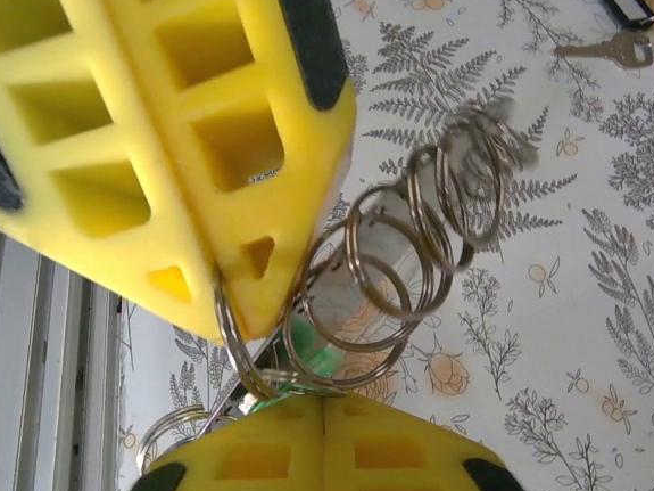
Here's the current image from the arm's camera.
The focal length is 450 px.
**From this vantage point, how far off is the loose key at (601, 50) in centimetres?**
25.5cm.

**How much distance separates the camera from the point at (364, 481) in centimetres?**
5.9cm.

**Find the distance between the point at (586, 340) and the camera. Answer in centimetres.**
20.1cm.

